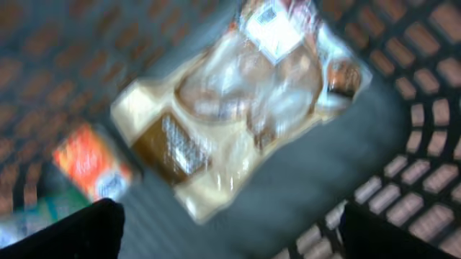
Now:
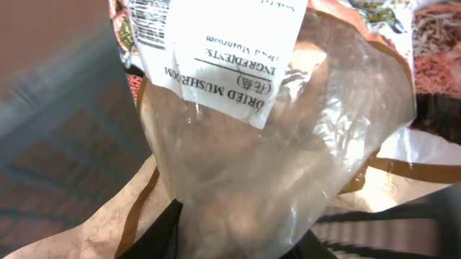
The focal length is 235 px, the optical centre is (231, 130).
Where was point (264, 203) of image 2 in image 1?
moved
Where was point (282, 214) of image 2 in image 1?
moved
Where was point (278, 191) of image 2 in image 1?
moved
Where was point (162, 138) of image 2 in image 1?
moved
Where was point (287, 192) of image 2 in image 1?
moved
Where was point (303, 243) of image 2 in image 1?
on the gripper
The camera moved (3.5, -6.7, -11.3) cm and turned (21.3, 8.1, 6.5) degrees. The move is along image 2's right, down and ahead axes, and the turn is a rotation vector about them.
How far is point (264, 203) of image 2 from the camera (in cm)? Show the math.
Same point in image 1: it moved, so can't triangulate
Depth by eye ≈ 7.7 cm
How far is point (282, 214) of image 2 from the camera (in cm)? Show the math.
Same point in image 1: it moved, so can't triangulate
Depth by eye ≈ 7.5 cm
